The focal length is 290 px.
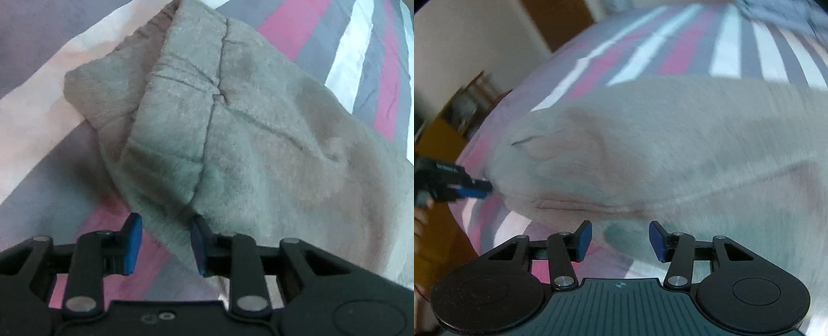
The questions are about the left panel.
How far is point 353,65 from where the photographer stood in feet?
1.27

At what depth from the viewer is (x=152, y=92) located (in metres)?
0.17

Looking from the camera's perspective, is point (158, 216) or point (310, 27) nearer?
point (158, 216)

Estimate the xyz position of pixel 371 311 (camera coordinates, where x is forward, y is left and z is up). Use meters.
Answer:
(0.057, -0.042, -0.035)

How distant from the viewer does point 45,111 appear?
168 mm

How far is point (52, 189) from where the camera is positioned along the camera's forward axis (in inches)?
6.37

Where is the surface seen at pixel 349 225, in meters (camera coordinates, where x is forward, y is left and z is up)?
(0.246, -0.134, -0.054)

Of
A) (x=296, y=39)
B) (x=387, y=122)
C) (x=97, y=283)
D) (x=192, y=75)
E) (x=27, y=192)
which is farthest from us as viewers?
(x=387, y=122)

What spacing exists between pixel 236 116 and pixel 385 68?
434 millimetres

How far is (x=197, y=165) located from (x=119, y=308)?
0.377ft

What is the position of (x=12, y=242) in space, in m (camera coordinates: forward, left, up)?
(0.142, 0.114, -0.047)

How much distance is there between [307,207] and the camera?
0.23 m

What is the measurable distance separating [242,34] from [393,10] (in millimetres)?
815

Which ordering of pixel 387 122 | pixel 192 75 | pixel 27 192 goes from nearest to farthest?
pixel 27 192
pixel 192 75
pixel 387 122

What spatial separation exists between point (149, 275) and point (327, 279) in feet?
0.44

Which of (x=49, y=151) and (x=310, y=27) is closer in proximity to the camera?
(x=49, y=151)

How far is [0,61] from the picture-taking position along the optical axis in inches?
6.17

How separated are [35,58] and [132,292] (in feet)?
0.58

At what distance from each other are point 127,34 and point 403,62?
63.1 cm

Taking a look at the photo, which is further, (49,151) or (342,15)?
(342,15)

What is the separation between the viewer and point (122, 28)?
0.21 meters

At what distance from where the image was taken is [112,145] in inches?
6.64

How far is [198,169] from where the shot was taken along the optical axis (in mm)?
169
